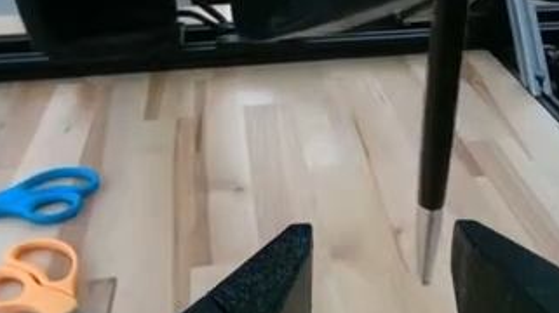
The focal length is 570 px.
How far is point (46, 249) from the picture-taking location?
0.373m

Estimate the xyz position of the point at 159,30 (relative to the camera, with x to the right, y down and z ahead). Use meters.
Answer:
(-0.034, -0.036, 0.165)

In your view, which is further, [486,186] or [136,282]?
[486,186]

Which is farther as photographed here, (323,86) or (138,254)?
(323,86)

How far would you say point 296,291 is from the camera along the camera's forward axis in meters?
0.081

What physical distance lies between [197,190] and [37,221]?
0.107 metres

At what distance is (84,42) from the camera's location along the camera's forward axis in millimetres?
159

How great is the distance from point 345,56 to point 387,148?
17.2cm

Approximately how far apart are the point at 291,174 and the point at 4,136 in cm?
24.5

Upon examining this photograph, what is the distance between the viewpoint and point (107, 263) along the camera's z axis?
362 mm

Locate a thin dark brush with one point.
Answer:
(441, 56)

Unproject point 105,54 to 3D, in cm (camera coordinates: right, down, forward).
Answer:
(-4.8, -2.8, 16.1)

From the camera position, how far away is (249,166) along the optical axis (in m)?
0.442

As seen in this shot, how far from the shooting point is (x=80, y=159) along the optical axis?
457 millimetres

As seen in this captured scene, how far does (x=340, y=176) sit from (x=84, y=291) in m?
0.192

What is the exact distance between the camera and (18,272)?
13.86 inches

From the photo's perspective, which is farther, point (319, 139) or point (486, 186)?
point (319, 139)

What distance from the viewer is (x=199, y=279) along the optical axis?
34.9 centimetres
